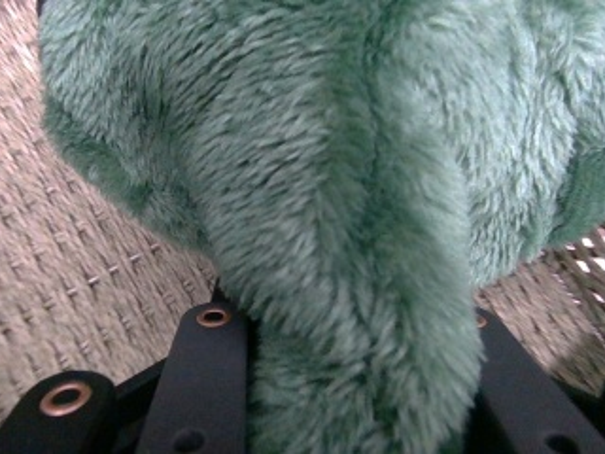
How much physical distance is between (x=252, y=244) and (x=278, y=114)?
0.074 ft

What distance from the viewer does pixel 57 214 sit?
0.186 metres

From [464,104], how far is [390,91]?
1.4 cm

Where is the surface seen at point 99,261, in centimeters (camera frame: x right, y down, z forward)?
(-9.4, 1.6, 18.4)

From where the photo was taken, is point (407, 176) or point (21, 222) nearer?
point (407, 176)

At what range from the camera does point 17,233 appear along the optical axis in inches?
7.20

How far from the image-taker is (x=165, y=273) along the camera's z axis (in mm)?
186

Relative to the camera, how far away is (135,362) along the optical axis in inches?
6.96

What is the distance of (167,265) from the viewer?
0.187 metres

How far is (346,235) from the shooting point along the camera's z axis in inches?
2.64

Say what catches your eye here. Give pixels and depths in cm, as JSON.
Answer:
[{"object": "green plush cloth", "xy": [371, 190], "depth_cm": 6.8}]

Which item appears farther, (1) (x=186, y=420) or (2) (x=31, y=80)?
(2) (x=31, y=80)

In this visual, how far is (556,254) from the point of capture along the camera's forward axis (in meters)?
0.200

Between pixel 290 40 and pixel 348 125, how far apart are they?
0.056 feet

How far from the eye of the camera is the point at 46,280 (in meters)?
0.180

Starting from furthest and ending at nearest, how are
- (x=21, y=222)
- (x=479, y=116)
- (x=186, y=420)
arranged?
(x=21, y=222) → (x=479, y=116) → (x=186, y=420)

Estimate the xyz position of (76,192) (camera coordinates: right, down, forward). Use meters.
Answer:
(-0.108, -0.017, 0.189)

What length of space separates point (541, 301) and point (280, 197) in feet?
0.588
